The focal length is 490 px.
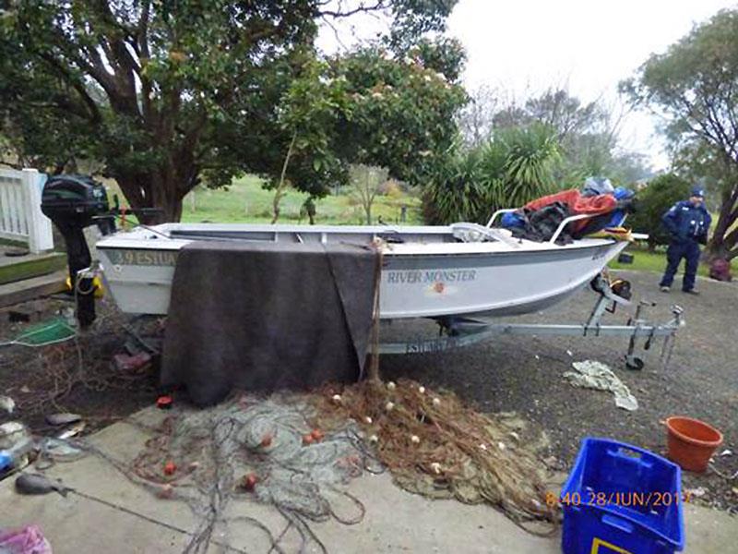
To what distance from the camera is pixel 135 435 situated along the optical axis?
268 centimetres

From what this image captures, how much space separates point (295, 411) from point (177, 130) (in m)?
5.20

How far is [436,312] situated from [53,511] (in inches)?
87.0

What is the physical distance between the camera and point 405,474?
2.45 m

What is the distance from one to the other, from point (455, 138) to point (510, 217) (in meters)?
2.37

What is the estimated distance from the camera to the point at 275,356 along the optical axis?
291 cm

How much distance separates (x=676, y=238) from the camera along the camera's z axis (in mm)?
7016

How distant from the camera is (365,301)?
2.91 metres

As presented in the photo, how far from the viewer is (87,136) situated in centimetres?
582

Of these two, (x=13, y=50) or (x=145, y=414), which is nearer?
(x=145, y=414)

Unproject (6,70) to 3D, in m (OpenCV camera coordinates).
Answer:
(-3.73, -2.12, 5.09)

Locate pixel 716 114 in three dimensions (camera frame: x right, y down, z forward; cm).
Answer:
(755, -354, 1074)

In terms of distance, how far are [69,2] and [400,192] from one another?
12.7 meters

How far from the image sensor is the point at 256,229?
3.94 meters

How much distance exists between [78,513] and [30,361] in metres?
1.93

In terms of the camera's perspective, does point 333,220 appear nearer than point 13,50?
No

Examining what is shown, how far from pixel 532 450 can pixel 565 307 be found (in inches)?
144

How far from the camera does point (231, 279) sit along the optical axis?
108 inches

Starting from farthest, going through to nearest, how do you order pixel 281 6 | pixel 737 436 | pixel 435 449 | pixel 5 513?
pixel 281 6, pixel 737 436, pixel 435 449, pixel 5 513

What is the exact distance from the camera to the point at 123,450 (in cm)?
253

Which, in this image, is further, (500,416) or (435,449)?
(500,416)

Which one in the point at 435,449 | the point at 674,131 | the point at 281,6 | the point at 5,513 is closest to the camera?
the point at 5,513

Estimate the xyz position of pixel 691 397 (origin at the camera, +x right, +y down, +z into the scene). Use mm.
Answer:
(2401, 896, 3682)
